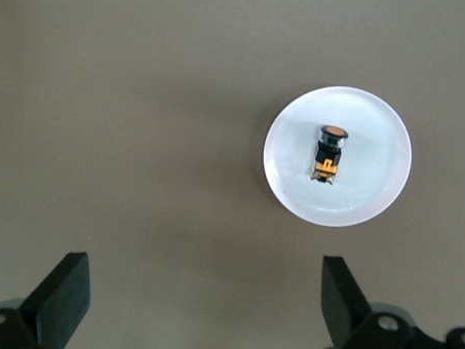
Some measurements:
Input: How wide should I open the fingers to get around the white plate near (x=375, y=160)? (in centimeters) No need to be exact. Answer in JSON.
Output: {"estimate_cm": 19}
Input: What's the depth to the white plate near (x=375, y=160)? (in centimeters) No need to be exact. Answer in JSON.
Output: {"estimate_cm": 51}
